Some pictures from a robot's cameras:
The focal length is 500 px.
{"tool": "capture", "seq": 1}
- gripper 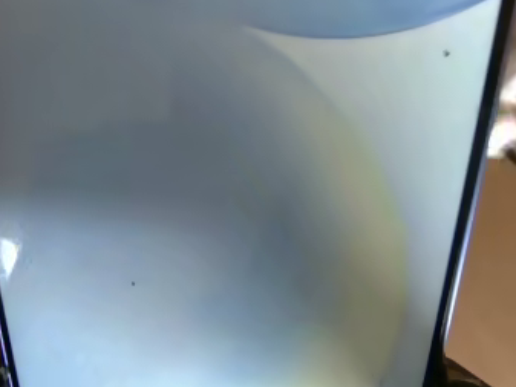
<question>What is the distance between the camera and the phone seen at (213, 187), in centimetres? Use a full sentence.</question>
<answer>Measured from the camera, the phone seen at (213, 187) is 7.6 centimeters away.</answer>
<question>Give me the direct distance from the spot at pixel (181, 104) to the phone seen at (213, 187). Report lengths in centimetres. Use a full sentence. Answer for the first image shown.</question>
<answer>distance from the spot at pixel (181, 104) to the phone seen at (213, 187) is roughly 1.3 centimeters</answer>
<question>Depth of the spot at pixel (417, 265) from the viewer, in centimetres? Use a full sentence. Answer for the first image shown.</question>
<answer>The range from the camera to the spot at pixel (417, 265) is 8.1 centimeters.</answer>
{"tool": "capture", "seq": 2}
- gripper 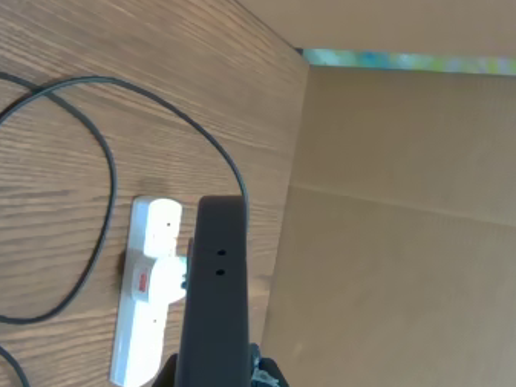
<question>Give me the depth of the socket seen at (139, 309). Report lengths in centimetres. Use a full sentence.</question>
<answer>From where the picture was taken, the socket seen at (139, 309) is about 51.3 centimeters away.</answer>
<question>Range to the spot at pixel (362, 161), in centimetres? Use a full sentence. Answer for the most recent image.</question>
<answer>Looking through the camera, the spot at pixel (362, 161) is about 83.3 centimeters away.</answer>
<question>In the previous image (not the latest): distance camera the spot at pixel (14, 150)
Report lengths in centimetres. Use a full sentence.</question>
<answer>By my estimate, the spot at pixel (14, 150) is 7.3 centimeters from the camera.</answer>
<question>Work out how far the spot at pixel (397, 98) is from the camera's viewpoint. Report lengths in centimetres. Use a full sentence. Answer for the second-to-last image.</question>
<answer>By my estimate, the spot at pixel (397, 98) is 7.2 centimeters from the camera.</answer>
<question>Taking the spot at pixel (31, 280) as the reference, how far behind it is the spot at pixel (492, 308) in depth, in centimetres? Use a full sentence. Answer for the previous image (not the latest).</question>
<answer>Behind the spot at pixel (31, 280), at a greater camera distance, sits the spot at pixel (492, 308), by 80.2 centimeters.</answer>
